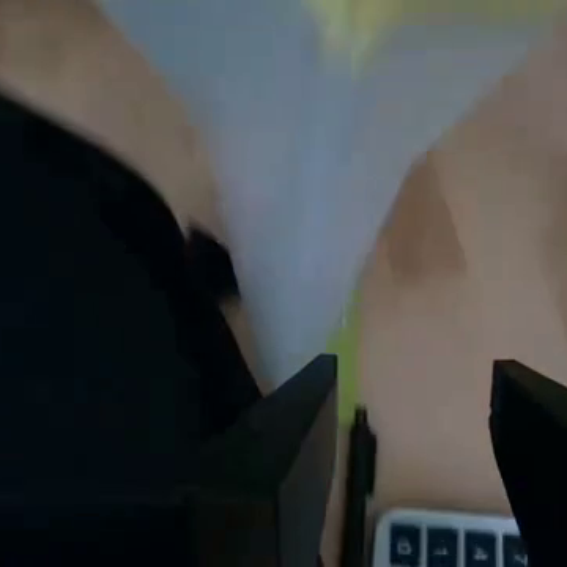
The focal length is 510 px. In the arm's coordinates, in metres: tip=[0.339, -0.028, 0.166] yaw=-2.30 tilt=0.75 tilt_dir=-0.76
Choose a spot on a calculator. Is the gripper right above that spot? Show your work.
Calculator: pixel (426, 537)
Spot straight below the gripper: (370, 451)
Offset right in the picture ≈ 0.027 m
Offset up in the picture ≈ -0.040 m
Picture right, in the arm's axes = (cos(yaw), sin(yaw)) = (cos(-2.30), sin(-2.30)) = (-0.666, -0.746)
Picture up, in the arm's axes = (-sin(yaw), cos(yaw)) = (0.746, -0.666)
Move = offset right × picture right + offset up × picture up = 0.027 × (-0.666, -0.746) + (-0.040) × (0.746, -0.666) = (-0.048, 0.006) m
Target = tip + move = (0.339, -0.028) + (-0.048, 0.006) = (0.291, -0.022) m
Distance to move = √((-0.048)² + 0.006²) = 0.048 m
Lined up (within 0.02 m)? 0.048 ≥ 0.02, so no
